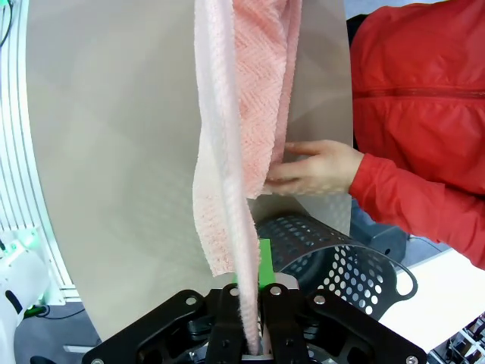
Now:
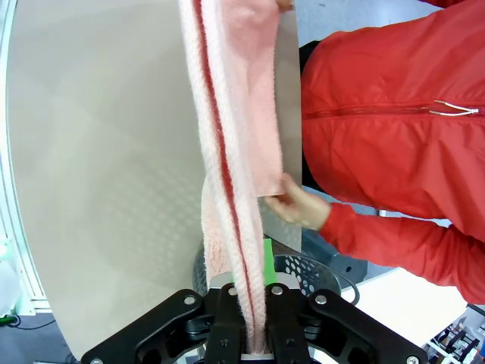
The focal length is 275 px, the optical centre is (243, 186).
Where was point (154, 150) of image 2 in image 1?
[192, 128]
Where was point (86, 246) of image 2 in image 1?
[118, 234]
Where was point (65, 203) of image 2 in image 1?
[94, 189]
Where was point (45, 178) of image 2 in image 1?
[71, 163]
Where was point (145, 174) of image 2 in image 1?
[182, 154]
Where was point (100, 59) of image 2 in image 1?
[127, 32]
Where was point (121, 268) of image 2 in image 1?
[157, 257]
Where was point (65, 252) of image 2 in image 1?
[95, 241]
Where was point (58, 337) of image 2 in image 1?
[89, 321]
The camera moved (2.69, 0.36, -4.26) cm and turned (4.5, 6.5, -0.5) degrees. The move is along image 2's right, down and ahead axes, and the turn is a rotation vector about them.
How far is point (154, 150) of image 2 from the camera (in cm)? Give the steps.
Match in image 1: (192, 128)
Lens distortion: small
Without the rotation = (192, 128) rotated by (-4.5, -6.5, 0.5) degrees = (160, 148)
Shift in x = 160 - 154 = 6 px, too small to triangulate
Depth by eye: about 48.2 cm
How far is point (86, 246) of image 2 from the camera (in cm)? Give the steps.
Match in image 1: (118, 234)
Lens distortion: too large to triangulate
Depth by eye: about 47.2 cm
